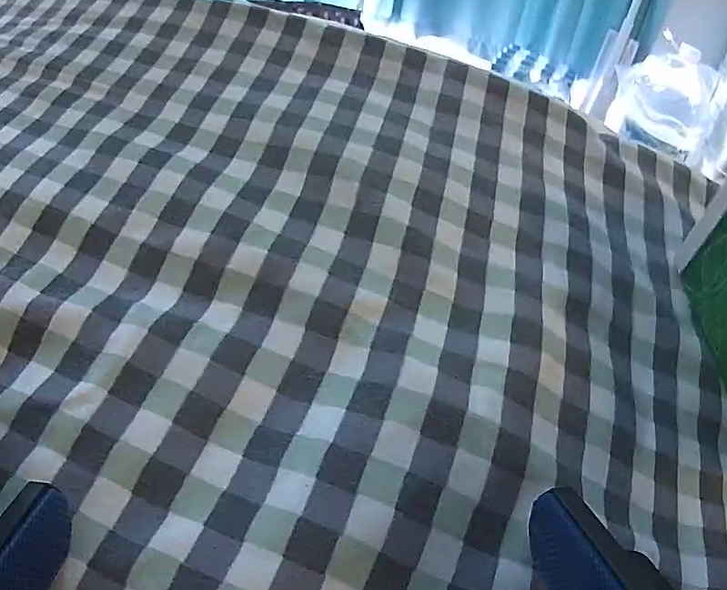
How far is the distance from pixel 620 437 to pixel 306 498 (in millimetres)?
88

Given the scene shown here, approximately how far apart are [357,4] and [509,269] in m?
1.72

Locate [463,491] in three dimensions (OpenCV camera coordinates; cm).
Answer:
(2.4, 4.4, 12.1)

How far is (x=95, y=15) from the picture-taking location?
8.90 inches

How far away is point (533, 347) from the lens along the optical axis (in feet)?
0.50

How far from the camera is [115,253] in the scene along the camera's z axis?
0.15 metres

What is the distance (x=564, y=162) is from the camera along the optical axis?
0.21 meters

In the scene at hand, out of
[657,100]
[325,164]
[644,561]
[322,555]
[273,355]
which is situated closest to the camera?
[644,561]

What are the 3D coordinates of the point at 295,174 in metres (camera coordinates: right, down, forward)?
(-0.022, -0.040, 0.182)

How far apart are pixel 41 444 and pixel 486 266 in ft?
0.43

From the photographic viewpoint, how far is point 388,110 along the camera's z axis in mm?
209

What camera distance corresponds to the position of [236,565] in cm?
10.1

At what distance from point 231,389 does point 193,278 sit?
0.123 ft

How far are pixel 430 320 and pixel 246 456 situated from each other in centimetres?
6.2

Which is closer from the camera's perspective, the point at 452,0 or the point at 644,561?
the point at 644,561

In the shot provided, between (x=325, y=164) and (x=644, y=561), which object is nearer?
(x=644, y=561)

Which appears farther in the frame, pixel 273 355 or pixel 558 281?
pixel 558 281

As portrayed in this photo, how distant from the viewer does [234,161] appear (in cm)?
18.2

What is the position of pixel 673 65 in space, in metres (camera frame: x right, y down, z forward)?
(0.797, -0.584, 1.177)

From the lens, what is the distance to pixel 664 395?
0.498 ft

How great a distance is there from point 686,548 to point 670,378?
0.05m

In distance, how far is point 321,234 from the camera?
0.17m

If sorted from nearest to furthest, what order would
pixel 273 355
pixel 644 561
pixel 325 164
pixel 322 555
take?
pixel 644 561, pixel 322 555, pixel 273 355, pixel 325 164
